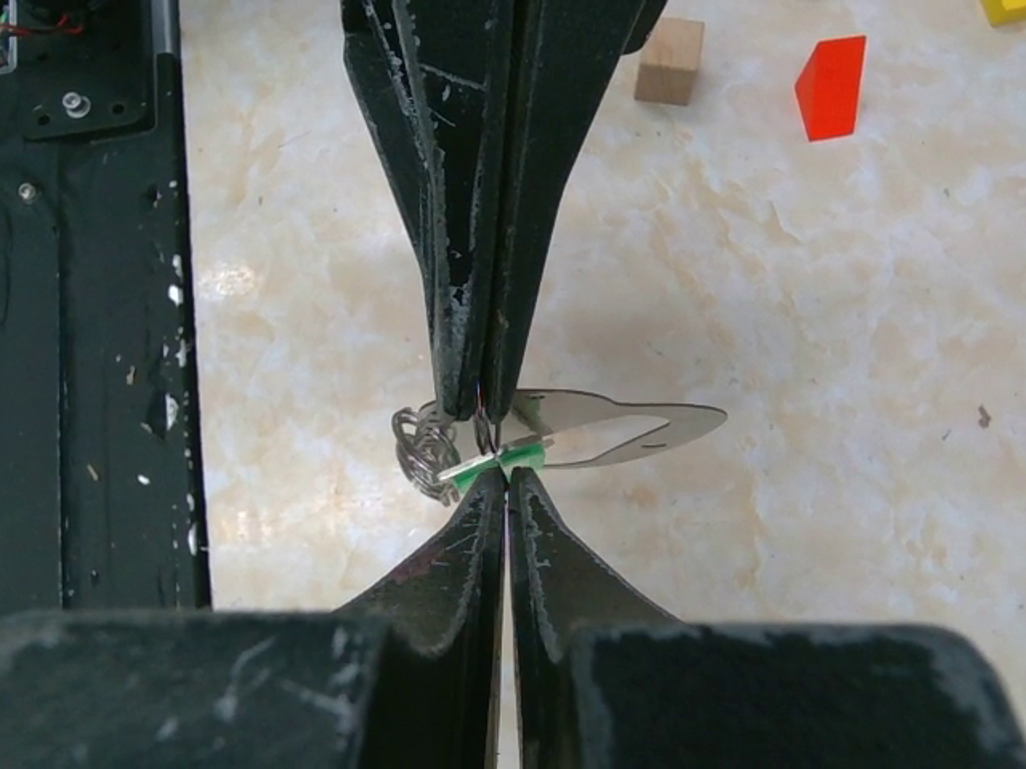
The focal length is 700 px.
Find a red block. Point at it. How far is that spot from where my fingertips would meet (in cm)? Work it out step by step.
Where the fingertips would meet: pixel (509, 485), depth ≈ 14.9 cm
Red block: pixel (831, 76), depth ≈ 35.1 cm
Forward = object depth − fingertip depth = 35.1 − 14.9 = 20.2 cm
Right of the fingertips ≈ 15.9 cm
Down from the fingertips ≈ -18.0 cm
Total distance = √(forward² + right² + down²) = √(20.2² + 15.9² + (-18.0)²) = 31.4 cm
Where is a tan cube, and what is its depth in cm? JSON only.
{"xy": [670, 55], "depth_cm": 34.9}
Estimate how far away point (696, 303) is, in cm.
35.2
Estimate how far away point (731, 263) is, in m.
0.356
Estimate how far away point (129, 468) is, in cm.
33.7
